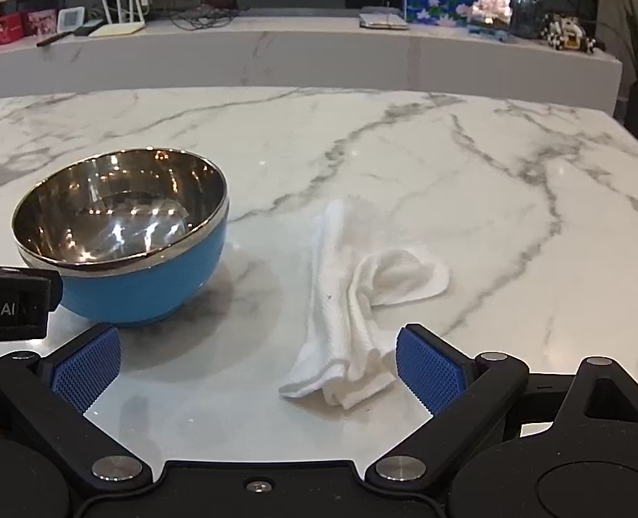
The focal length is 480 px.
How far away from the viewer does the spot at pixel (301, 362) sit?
The range from the camera to the spot at pixel (301, 362) is 25.0 centimetres.
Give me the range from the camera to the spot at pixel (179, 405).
Measured from the camera, the spot at pixel (179, 405) is 23.4 centimetres away.
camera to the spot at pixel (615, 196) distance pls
The spot at pixel (615, 196) sits 41.5 centimetres from the camera.
